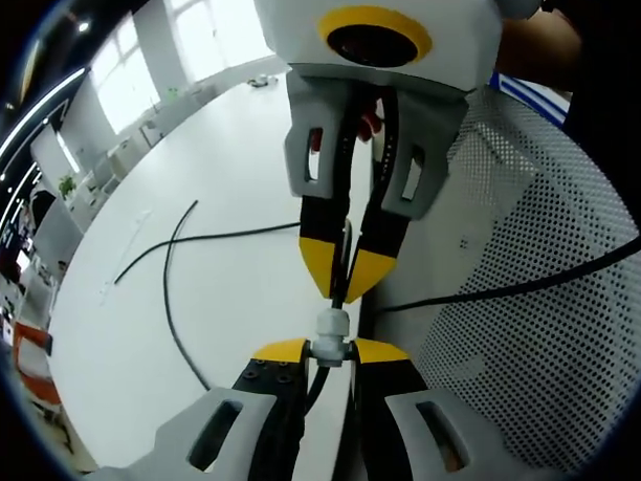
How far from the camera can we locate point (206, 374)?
22.2cm

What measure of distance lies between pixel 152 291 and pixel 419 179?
1.443ft

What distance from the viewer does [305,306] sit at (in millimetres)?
263

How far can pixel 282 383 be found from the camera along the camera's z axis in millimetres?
67

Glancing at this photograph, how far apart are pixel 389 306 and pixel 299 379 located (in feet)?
0.59

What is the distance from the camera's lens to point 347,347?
11.1cm

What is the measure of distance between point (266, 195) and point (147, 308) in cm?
31.6

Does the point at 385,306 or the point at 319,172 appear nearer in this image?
the point at 319,172

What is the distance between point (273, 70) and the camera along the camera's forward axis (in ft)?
5.62

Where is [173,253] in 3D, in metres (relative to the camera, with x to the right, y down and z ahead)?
(-0.287, 0.025, 0.363)

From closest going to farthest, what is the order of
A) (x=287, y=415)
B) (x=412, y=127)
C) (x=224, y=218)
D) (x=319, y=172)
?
1. (x=287, y=415)
2. (x=412, y=127)
3. (x=319, y=172)
4. (x=224, y=218)

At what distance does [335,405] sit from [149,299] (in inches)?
14.05

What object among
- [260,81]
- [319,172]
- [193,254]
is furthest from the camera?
[260,81]

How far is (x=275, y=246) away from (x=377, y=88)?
27.2 cm

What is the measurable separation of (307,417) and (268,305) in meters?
0.15

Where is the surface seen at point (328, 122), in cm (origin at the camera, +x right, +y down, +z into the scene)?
(0.3, -5.4, 9.1)

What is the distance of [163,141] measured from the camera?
3.044 ft

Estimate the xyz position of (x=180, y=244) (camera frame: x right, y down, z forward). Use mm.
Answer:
(-274, 8, 373)

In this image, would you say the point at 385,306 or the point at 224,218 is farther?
the point at 224,218

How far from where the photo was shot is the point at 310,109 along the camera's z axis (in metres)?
0.09

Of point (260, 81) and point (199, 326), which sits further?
point (260, 81)

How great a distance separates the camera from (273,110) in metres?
0.74

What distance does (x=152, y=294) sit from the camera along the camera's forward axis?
312mm
